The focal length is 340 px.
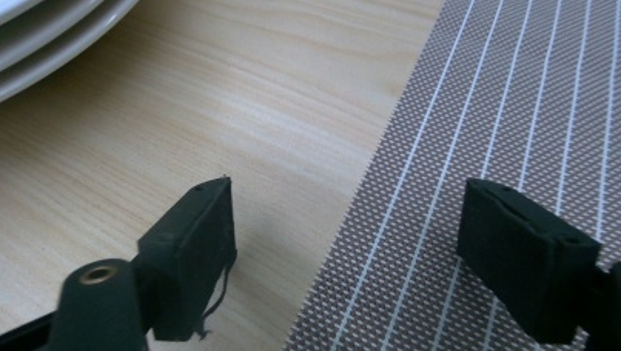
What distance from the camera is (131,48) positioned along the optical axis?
0.157 m

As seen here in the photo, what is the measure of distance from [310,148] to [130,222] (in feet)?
0.225

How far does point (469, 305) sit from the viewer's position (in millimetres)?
98

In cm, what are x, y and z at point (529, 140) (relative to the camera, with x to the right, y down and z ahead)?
(8.2, -1.3, 12.4)

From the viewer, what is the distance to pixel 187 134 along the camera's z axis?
5.23 inches

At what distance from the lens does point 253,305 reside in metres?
0.102

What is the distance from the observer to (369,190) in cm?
11.8

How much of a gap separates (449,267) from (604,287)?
4.8cm

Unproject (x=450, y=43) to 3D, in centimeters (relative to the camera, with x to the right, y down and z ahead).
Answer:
(6.3, -6.0, 14.9)

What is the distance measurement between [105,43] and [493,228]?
0.180m

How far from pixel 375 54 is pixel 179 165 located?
0.095 m

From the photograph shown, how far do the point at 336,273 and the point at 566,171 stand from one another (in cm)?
9.0

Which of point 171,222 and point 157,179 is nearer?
point 171,222

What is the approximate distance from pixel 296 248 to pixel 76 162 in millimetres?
92

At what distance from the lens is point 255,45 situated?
0.509ft

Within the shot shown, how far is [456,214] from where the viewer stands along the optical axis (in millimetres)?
112

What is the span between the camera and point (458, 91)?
0.136 meters

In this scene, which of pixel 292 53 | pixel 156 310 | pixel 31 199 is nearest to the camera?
pixel 156 310

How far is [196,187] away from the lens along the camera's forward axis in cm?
8.4

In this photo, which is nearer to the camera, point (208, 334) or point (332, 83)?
point (208, 334)

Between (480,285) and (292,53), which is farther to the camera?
(292,53)

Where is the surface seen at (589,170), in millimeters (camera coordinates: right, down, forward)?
(100, -2, 117)

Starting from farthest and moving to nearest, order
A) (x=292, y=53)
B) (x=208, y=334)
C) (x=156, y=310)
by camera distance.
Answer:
1. (x=292, y=53)
2. (x=208, y=334)
3. (x=156, y=310)
